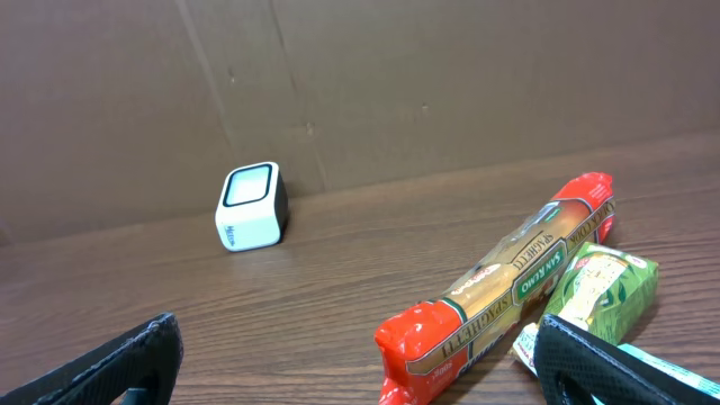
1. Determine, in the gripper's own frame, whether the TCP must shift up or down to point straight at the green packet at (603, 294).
For pointing at the green packet at (603, 294), the required vertical shift in the gripper frame is down.
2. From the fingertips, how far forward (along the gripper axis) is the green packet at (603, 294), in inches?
Along the gripper's pointing direction, the green packet at (603, 294) lies ahead of the fingertips by 5.1 in.
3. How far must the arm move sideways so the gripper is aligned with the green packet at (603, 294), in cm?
Centering the tool tip on the green packet at (603, 294) calls for a sideways translation of 16.9 cm right.
